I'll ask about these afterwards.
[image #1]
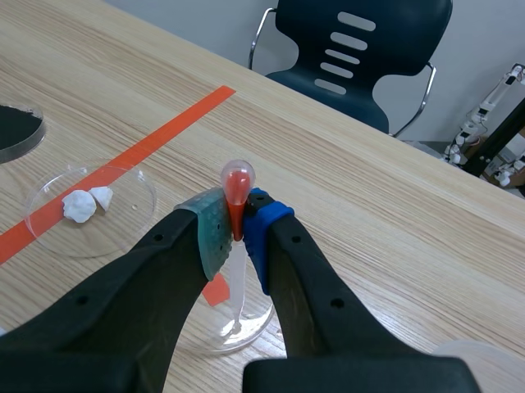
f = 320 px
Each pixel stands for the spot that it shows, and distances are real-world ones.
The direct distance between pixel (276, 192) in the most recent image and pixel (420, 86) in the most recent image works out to 1278 millimeters.
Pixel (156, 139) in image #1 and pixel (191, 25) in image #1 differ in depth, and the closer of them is pixel (156, 139) in image #1.
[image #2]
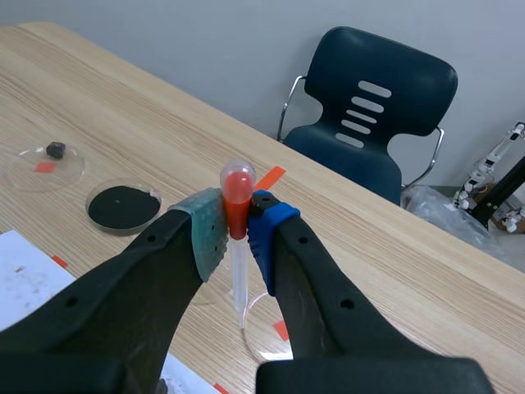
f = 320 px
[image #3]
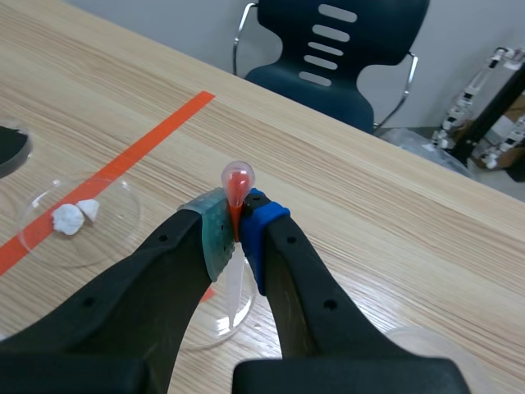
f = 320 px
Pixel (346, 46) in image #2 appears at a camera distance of 984 millimeters.
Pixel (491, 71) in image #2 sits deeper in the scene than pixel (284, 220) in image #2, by 1137 millimeters.
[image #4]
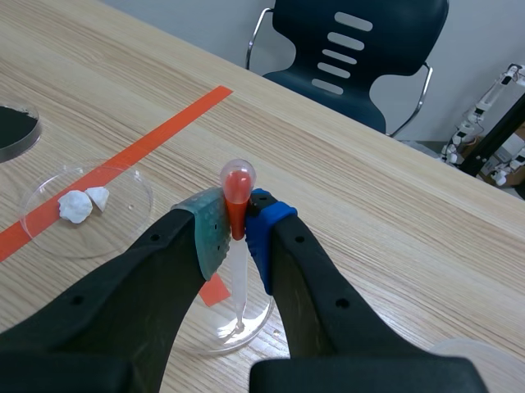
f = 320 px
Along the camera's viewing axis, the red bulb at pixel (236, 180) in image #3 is 102 millimeters out.
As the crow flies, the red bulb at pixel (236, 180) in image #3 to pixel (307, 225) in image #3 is 223 millimeters.
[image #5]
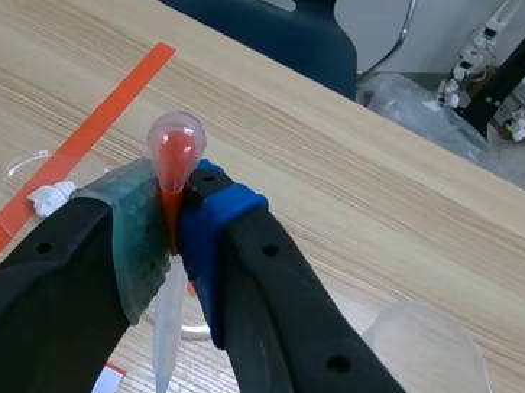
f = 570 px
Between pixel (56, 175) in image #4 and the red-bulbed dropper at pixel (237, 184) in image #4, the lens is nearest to the red-bulbed dropper at pixel (237, 184) in image #4.
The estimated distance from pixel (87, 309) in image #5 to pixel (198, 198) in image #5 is 28 millimeters.
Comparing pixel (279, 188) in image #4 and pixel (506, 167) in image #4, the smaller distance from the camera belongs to pixel (279, 188) in image #4.
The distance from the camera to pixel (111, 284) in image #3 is 68 millimeters.
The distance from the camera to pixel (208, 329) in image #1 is 213 millimeters.
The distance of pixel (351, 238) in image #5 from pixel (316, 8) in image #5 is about 853 millimeters.
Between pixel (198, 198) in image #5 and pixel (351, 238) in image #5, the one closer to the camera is pixel (198, 198) in image #5.
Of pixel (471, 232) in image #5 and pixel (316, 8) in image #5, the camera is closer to pixel (471, 232) in image #5.
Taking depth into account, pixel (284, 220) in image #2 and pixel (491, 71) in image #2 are 1510 millimeters apart.
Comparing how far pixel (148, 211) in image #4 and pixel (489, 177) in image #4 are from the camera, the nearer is pixel (148, 211) in image #4.
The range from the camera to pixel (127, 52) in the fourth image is 411 millimeters.
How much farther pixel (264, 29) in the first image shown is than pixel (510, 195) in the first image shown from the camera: 610 millimeters.
